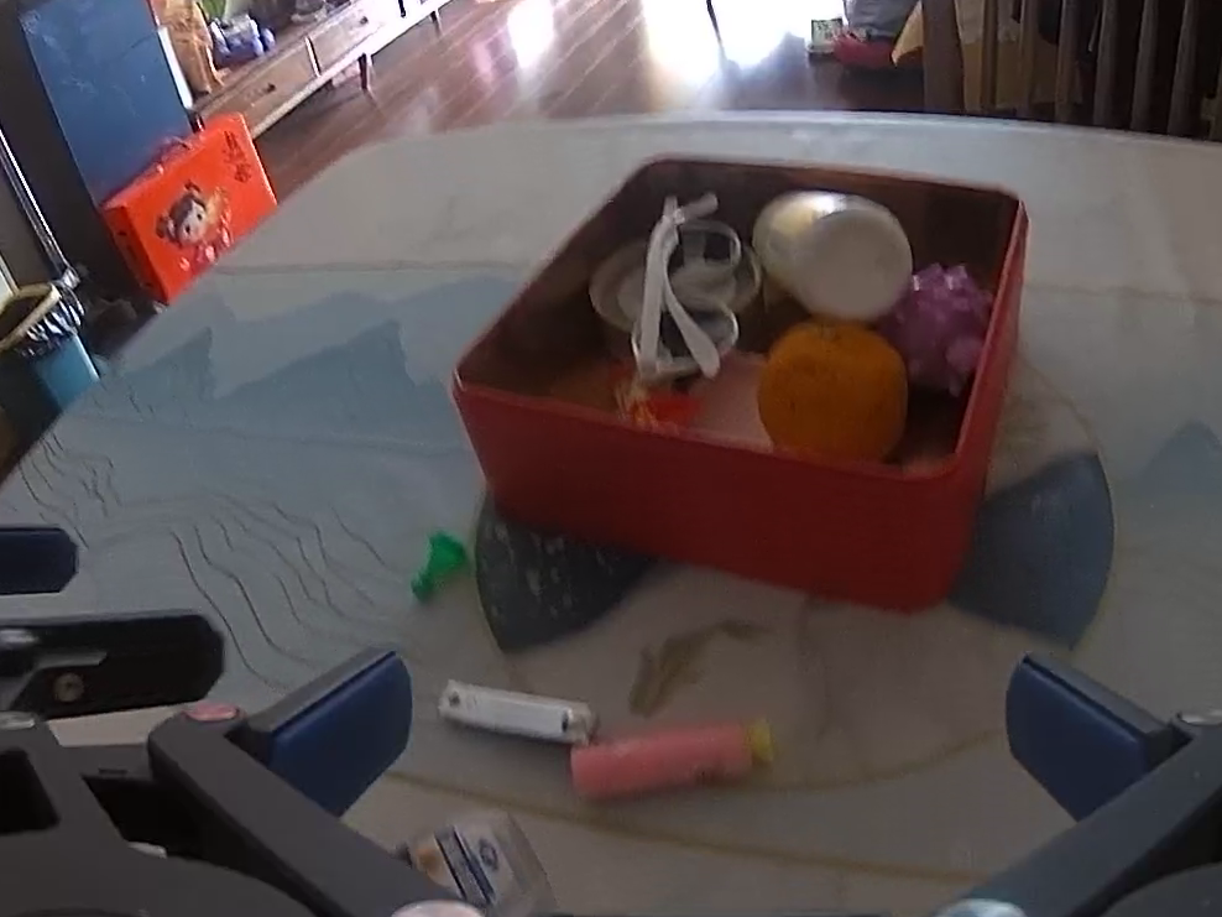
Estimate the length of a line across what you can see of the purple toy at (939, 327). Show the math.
Actual size ≈ 3.6 cm
Endpoints: (902, 299), (980, 357)
Apparent size = sqrt((980 - 902)^2 + (357 - 299)^2) = 97 px
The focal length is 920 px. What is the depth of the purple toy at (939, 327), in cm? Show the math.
Distance = focal length * actual size / apparent size = 920 * 3.6 / 97 = 34.1 cm
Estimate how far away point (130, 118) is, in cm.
185.0
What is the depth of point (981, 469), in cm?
31.2
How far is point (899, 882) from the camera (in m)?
0.232
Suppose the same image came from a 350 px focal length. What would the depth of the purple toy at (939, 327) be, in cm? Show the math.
Distance = focal length * actual size / apparent size = 350 * 3.6 / 97 = 13.0 cm
